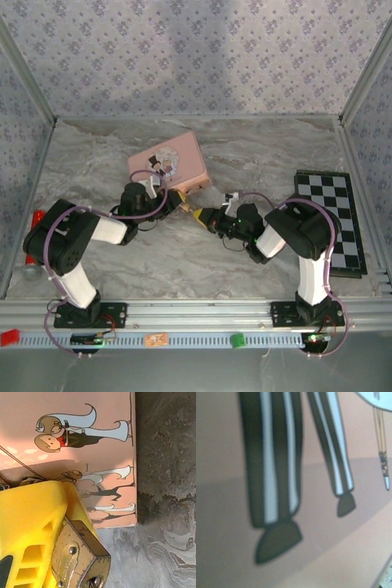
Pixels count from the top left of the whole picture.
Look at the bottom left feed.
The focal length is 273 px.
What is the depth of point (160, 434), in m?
0.210
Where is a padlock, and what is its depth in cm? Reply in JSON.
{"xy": [82, 566], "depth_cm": 9.7}
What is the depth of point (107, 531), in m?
0.391
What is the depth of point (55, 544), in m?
0.107
